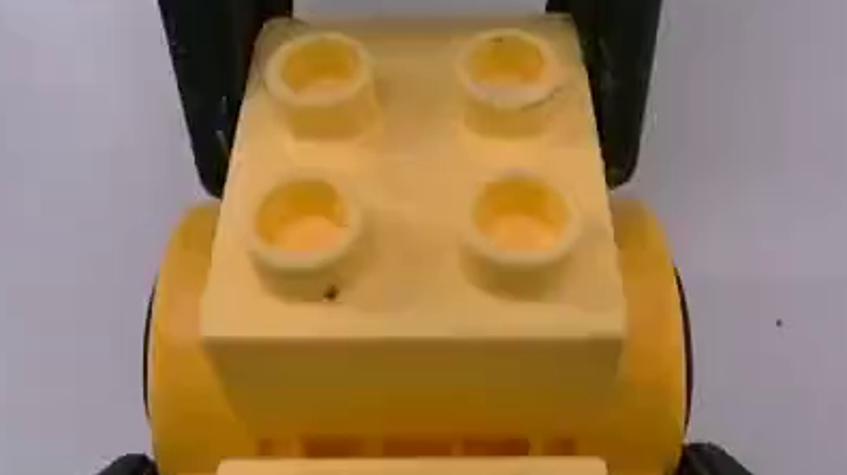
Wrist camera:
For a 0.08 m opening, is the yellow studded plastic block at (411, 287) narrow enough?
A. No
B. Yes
B
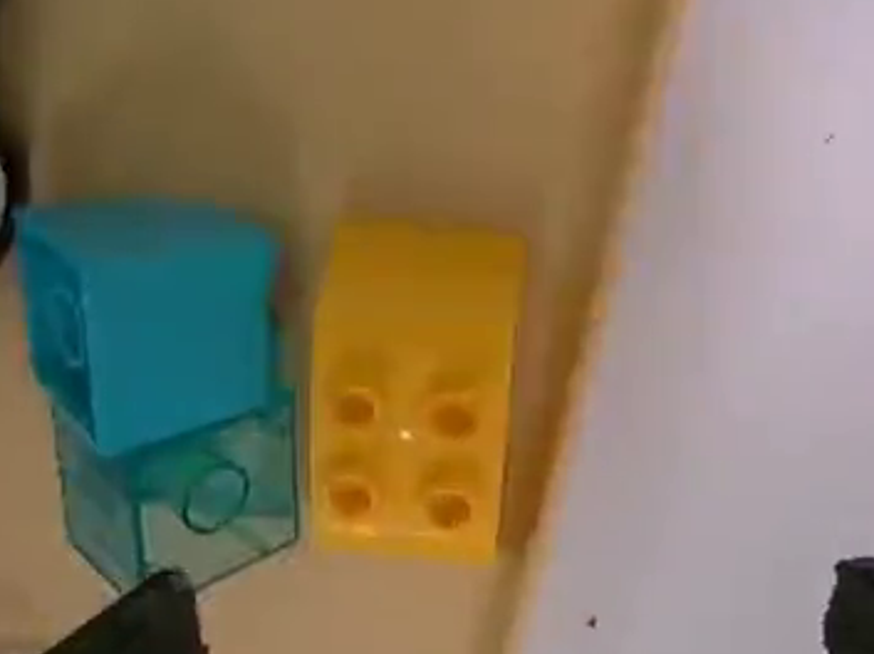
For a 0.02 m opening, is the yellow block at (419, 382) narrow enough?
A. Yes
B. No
B
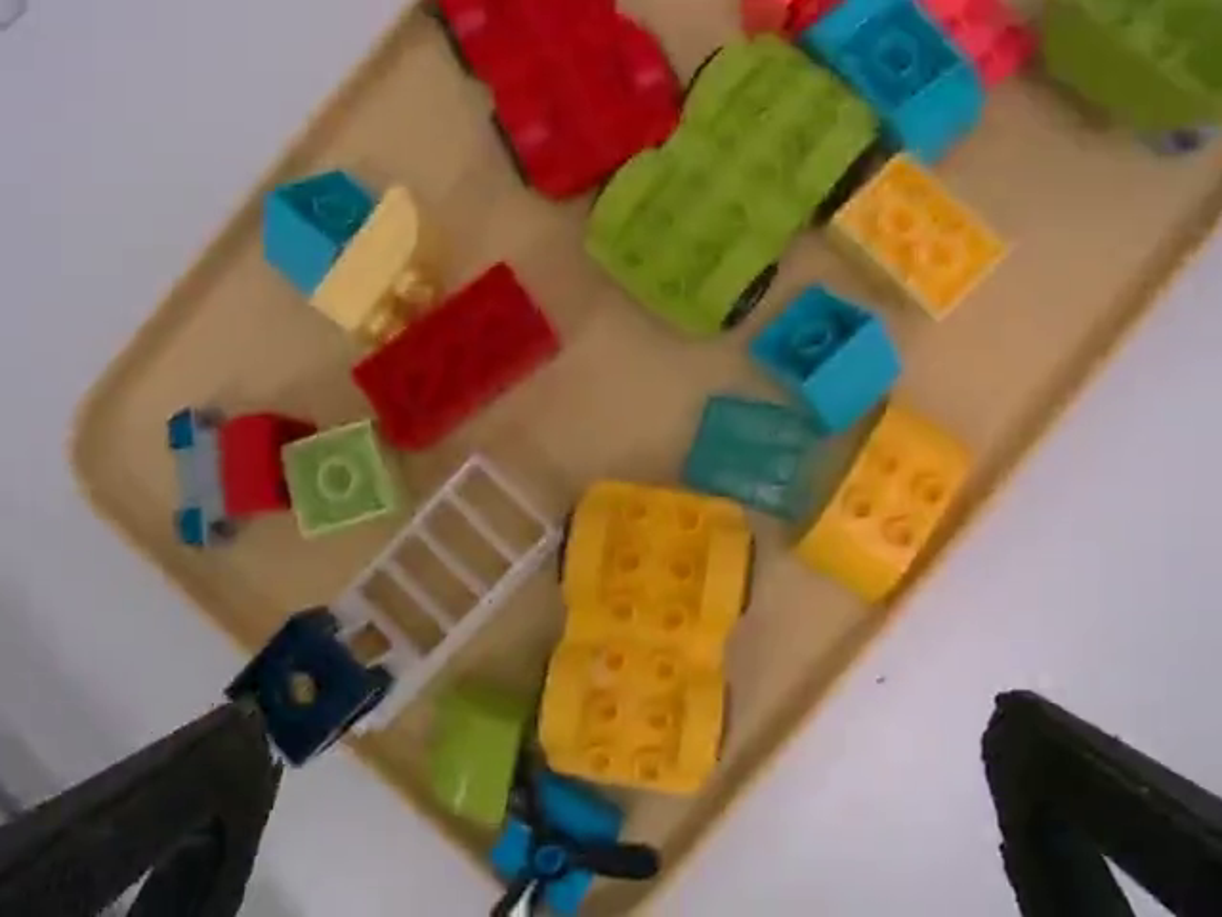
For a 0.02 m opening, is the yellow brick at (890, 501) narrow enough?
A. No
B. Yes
A
